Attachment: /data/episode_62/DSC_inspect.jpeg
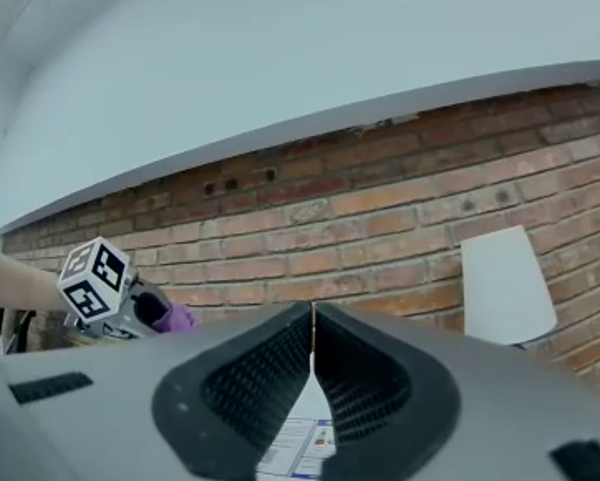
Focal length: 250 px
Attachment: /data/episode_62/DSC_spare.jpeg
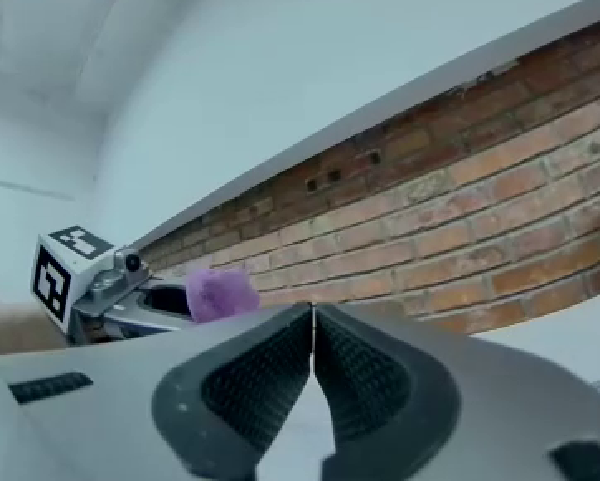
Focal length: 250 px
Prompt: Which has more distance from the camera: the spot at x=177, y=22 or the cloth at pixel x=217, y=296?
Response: The spot at x=177, y=22

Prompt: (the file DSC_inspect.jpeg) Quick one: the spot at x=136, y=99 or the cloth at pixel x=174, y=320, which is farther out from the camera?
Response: The spot at x=136, y=99

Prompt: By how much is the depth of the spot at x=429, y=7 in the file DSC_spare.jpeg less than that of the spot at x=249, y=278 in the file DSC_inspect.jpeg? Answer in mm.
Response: 302 millimeters

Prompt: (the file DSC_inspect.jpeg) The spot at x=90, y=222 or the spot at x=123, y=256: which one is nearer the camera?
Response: The spot at x=123, y=256

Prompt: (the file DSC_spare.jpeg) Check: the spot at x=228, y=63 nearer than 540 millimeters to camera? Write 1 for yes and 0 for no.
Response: 0

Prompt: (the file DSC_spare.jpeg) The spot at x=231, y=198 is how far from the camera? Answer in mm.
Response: Approx. 827 millimeters

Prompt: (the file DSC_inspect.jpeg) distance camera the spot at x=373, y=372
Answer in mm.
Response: Approx. 73 millimeters

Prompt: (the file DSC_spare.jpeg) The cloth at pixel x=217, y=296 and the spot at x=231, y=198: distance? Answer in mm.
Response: Approx. 682 millimeters

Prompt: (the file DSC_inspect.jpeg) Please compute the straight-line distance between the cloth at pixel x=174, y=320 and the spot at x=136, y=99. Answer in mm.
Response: Approx. 728 millimeters

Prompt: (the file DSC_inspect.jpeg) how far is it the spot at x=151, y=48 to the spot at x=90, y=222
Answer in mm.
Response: Approx. 743 millimeters

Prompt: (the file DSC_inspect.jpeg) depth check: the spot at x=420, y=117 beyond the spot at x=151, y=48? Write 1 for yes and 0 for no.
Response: 0

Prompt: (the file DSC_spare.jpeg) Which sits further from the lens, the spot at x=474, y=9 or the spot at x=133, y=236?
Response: The spot at x=133, y=236

